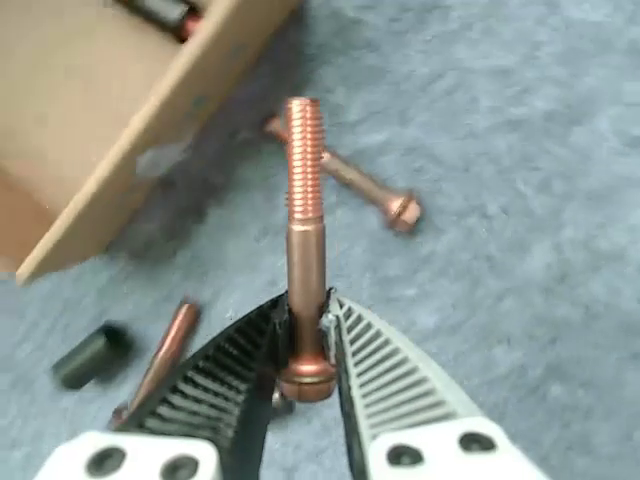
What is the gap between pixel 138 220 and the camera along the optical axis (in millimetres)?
210

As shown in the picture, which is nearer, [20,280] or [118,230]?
[20,280]

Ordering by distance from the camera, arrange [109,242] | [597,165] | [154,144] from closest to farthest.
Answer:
[154,144]
[597,165]
[109,242]

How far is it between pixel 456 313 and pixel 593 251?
63 millimetres

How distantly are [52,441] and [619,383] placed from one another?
27.8 centimetres

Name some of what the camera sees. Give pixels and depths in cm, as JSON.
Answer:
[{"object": "copper bolt", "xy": [305, 230], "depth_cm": 11.8}, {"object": "dark sleeve", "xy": [91, 354], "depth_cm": 20.7}, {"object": "cardboard box", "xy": [111, 131], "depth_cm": 20.2}]

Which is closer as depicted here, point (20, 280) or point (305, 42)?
point (20, 280)

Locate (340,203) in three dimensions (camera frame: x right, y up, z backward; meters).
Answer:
(0.009, 0.016, -0.200)

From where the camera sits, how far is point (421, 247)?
0.657 feet

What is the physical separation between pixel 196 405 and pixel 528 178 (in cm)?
16.3

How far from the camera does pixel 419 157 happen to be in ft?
0.64

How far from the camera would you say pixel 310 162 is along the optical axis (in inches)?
4.62

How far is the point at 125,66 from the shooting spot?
19.7cm

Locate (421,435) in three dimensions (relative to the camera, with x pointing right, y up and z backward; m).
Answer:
(0.017, -0.033, -0.076)

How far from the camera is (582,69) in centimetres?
18.1

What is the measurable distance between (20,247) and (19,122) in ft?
0.22

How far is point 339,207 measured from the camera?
0.20m

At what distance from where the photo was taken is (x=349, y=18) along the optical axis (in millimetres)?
186
